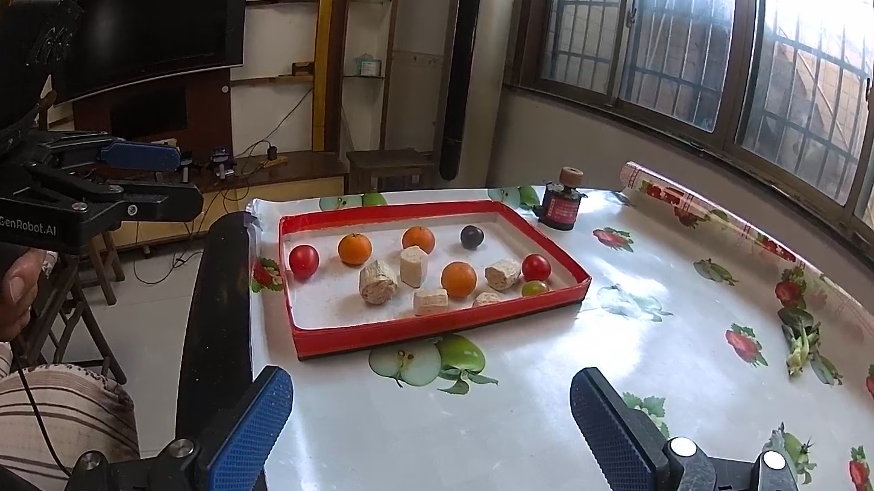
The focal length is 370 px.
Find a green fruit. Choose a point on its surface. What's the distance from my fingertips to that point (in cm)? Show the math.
Where the fingertips would meet: at (432, 368), depth ≈ 12.9 cm
Green fruit: at (414, 364), depth ≈ 28.7 cm
Ahead = object depth - fingertip depth = 28.7 - 12.9 = 15.8 cm
Right of the fingertips ≈ -1.3 cm
Down from the fingertips ≈ 4.1 cm
Straight-line distance = sqrt(ahead^2 + right^2 + down^2) = sqrt(15.8^2 + (-1.3)^2 + 4.1^2) = 16.4 cm
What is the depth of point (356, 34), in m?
1.84
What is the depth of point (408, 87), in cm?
215.0
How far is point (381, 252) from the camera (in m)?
0.42
